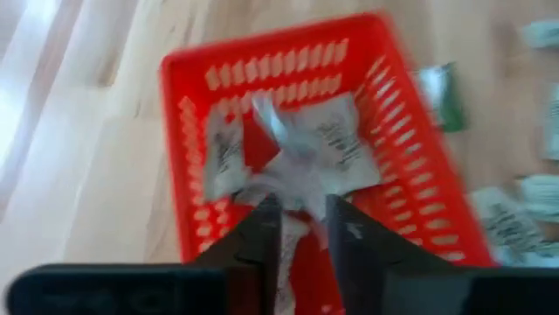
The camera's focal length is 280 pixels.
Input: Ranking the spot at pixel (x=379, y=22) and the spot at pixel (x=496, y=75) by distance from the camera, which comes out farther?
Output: spot at pixel (x=496, y=75)
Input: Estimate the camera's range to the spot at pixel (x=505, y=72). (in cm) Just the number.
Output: 19.0
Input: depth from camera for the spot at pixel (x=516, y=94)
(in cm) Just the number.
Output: 18.5
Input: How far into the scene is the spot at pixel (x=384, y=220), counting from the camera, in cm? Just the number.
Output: 16.2
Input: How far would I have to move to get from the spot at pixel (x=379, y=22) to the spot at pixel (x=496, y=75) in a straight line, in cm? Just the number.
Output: 11.1
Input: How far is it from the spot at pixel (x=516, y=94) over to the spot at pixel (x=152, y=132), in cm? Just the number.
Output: 24.2
